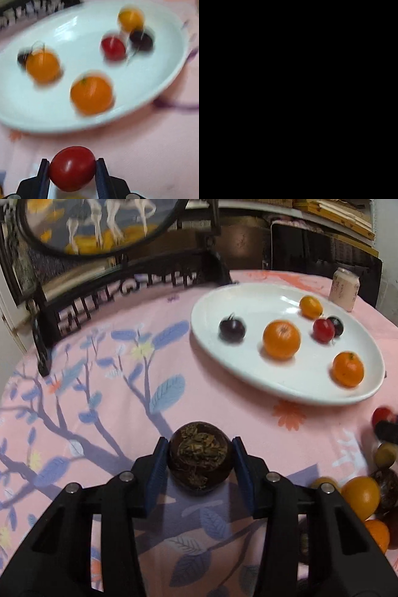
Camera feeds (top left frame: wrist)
- In the real world, how wide is the red tomato at pixel 73,168?
- 1.3 inches.
- I want to know how far the red tomato at pixel 73,168 is from the camera.
- 4.4 inches.
